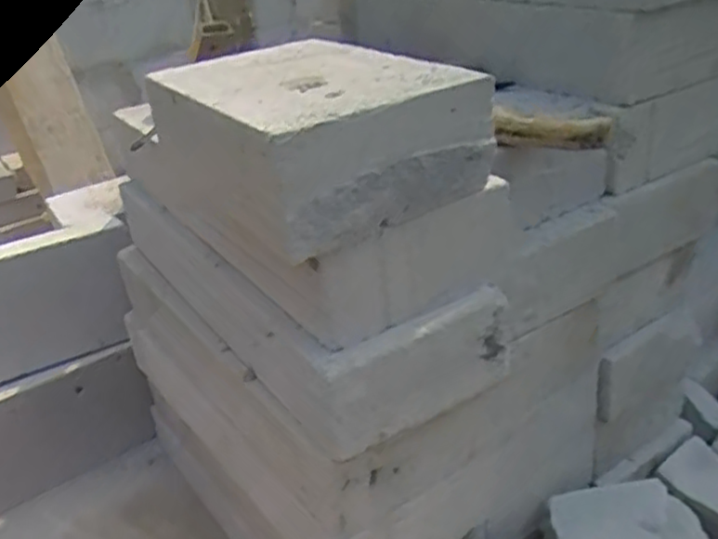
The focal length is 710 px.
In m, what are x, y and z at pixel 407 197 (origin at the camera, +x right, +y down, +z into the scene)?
(0.038, -0.057, 0.559)

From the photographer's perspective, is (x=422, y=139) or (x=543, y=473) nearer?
(x=422, y=139)

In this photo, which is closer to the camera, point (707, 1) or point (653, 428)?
point (707, 1)

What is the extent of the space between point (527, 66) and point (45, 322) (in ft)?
2.860

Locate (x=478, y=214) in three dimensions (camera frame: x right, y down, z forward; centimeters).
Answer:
(10.6, -4.9, 63.0)

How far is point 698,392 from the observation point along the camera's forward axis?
1.120 metres

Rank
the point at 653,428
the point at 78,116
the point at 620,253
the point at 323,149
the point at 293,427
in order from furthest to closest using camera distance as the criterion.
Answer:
the point at 78,116
the point at 653,428
the point at 620,253
the point at 293,427
the point at 323,149

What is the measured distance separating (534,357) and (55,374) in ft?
2.698

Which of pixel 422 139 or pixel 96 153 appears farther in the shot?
pixel 96 153

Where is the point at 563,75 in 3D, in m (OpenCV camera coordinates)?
(0.237, -0.224, 0.822)

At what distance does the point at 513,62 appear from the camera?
881 mm

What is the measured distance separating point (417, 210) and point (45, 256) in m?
0.843

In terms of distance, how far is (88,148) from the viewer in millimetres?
2052

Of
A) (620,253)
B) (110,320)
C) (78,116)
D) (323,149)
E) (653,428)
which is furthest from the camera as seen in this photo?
(78,116)

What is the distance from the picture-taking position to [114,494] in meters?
1.200

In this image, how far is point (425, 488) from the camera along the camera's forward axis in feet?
2.328

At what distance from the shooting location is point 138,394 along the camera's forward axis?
4.110ft

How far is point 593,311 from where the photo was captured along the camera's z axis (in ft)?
2.725

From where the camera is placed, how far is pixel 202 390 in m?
0.897

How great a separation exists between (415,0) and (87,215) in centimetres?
75.0

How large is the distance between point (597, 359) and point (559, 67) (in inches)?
13.93

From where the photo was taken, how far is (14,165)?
89.87 inches

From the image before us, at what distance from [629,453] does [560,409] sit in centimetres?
21.6
